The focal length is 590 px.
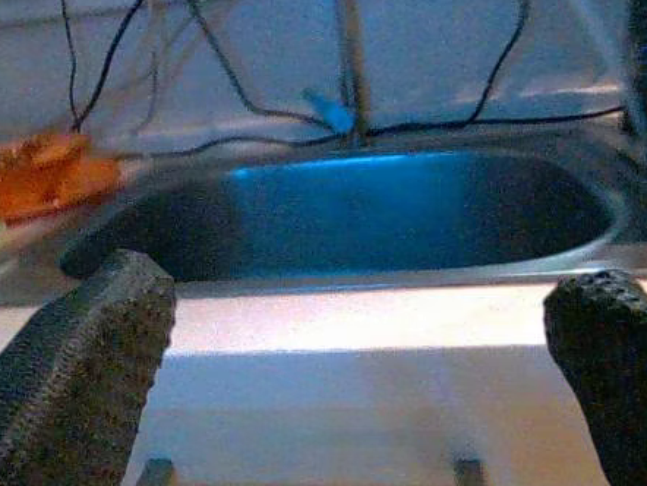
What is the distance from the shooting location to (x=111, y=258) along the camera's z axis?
9.6 cm

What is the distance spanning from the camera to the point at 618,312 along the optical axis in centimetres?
8.4

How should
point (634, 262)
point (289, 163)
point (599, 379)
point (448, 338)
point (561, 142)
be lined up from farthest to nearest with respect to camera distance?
point (289, 163), point (561, 142), point (634, 262), point (448, 338), point (599, 379)

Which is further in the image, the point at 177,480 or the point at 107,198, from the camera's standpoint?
the point at 107,198

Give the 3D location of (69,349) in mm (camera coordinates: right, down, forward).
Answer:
(-31, 13, 71)

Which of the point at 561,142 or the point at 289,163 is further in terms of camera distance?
the point at 289,163

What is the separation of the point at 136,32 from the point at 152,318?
2.432 ft

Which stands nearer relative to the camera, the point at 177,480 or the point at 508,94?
the point at 177,480

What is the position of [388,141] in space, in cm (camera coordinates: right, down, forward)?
(7.6, -12.0, 70.2)

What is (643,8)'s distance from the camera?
527 millimetres

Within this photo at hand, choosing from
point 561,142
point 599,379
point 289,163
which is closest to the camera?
point 599,379

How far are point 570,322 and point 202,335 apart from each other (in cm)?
23.6

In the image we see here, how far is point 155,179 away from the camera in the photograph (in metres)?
0.679

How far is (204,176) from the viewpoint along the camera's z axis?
678 millimetres

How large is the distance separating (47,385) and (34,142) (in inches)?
28.45

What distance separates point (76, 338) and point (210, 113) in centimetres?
74.2

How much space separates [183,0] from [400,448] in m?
0.619

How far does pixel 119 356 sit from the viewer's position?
0.080 meters

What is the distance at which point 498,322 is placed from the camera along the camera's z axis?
282 millimetres

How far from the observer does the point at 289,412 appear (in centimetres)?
29.9

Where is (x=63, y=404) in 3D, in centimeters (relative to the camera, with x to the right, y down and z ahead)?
(-2.9, 1.8, 6.5)

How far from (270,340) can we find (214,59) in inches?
21.48

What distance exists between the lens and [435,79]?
0.725 meters
